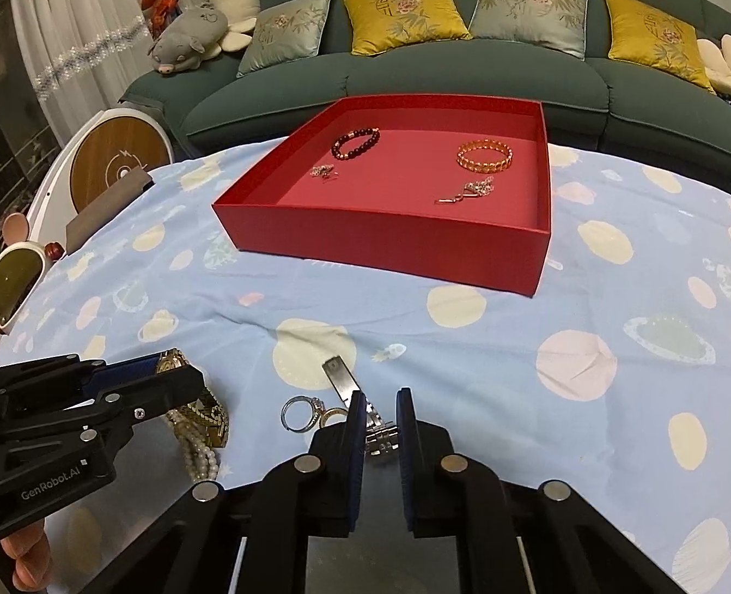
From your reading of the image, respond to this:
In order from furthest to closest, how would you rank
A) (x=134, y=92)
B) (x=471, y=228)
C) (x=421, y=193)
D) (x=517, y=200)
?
(x=134, y=92) > (x=421, y=193) > (x=517, y=200) > (x=471, y=228)

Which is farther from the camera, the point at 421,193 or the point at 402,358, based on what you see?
the point at 421,193

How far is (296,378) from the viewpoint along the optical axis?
0.596 ft

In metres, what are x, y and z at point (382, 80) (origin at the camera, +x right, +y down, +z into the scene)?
(0.038, -0.578, 0.760)

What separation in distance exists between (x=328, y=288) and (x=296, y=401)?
8.0 centimetres

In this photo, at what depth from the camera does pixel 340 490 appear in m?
0.071

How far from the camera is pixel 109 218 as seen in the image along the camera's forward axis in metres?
0.438

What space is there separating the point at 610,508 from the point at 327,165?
1.198ft

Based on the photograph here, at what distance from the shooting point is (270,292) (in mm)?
230

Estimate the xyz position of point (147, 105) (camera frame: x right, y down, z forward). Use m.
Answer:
(-0.871, -0.765, 0.960)

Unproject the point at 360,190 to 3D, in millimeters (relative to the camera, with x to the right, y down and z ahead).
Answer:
(-5, -97, 295)

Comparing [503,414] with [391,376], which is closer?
[503,414]

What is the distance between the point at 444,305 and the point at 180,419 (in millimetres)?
169

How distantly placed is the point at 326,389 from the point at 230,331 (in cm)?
8.7

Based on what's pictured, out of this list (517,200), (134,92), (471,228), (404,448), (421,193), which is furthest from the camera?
(134,92)

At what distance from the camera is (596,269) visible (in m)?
0.185

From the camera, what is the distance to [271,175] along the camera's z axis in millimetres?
293

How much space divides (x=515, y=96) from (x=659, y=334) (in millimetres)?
735

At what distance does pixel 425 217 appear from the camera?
0.172m

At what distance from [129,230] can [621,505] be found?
1.858 feet

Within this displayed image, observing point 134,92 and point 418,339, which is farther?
point 134,92

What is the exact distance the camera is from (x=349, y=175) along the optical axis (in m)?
0.319

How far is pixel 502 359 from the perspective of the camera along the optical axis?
6.36 inches
